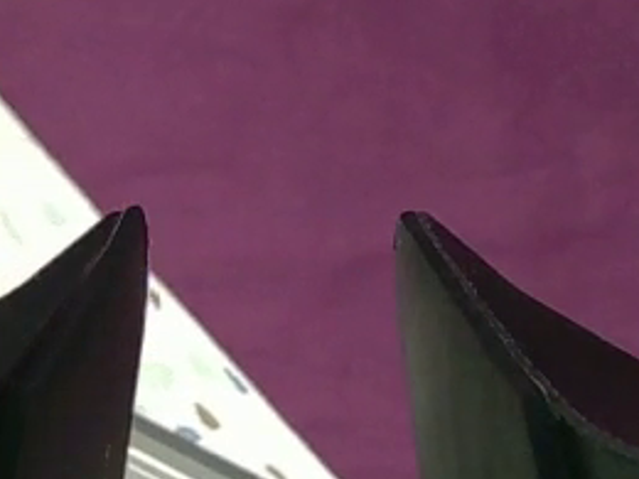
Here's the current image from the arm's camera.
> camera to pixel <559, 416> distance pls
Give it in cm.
Approx. 7.5 cm
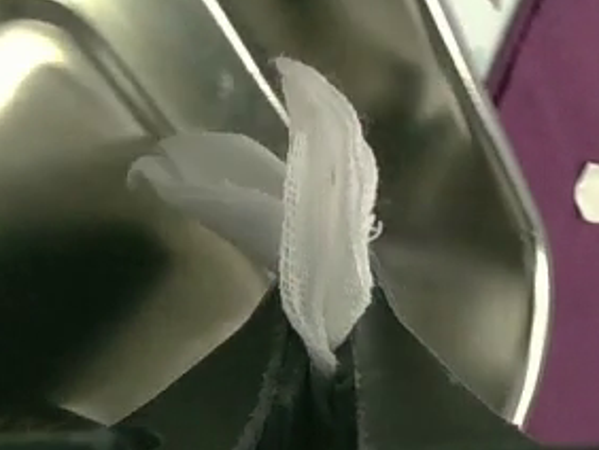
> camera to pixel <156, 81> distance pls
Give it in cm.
Approx. 14.9 cm
